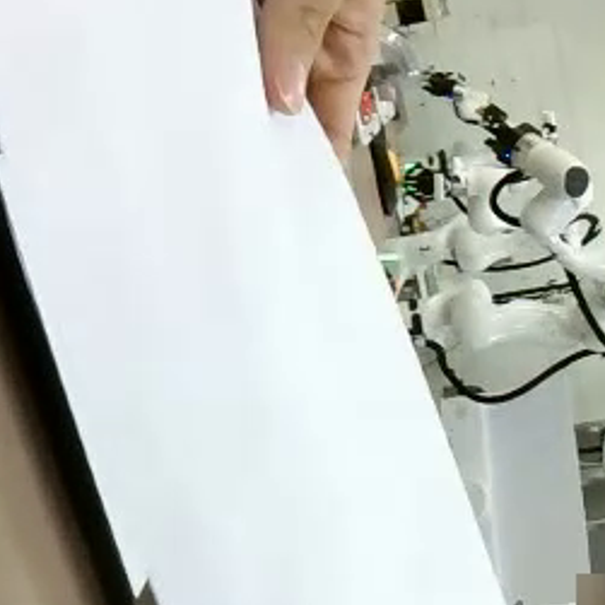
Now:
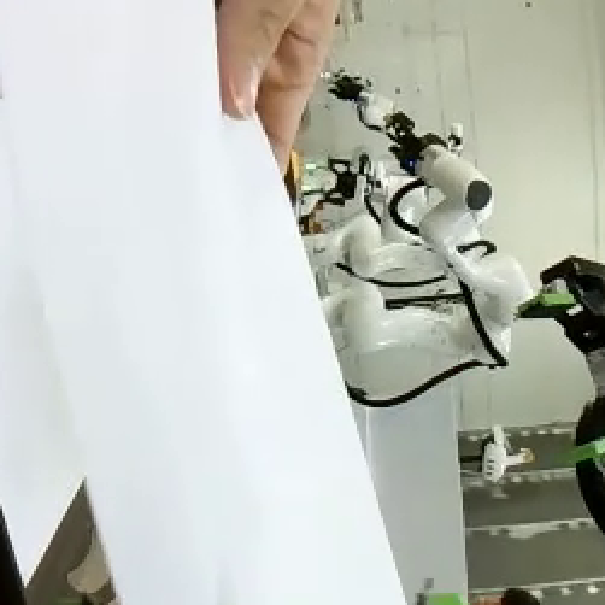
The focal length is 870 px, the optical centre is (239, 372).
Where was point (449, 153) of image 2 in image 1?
[544, 141]
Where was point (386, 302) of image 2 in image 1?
[494, 297]
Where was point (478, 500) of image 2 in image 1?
[601, 491]
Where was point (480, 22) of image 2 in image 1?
[566, 8]
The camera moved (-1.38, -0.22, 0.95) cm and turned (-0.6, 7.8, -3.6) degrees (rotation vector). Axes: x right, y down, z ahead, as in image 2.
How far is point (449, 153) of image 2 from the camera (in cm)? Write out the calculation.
Match in image 1: (544, 141)
Lens distortion: too large to triangulate
Depth: about 182.6 cm
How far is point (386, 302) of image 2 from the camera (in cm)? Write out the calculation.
Match in image 1: (494, 297)
Lens distortion: too large to triangulate
Depth: about 229.4 cm
